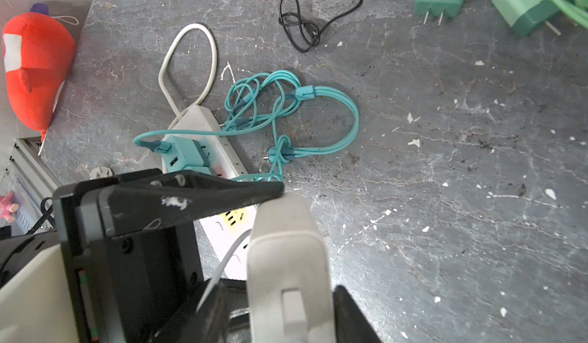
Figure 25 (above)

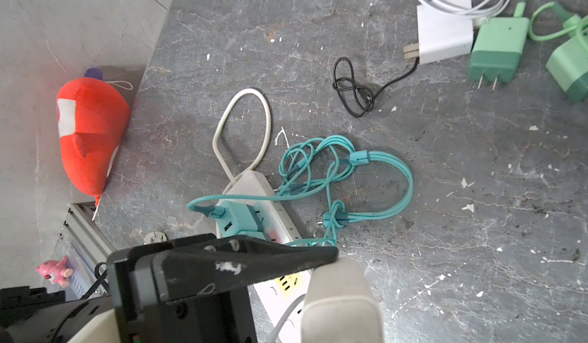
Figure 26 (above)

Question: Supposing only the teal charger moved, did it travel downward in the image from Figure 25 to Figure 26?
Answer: Yes.

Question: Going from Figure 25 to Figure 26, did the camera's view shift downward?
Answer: No.

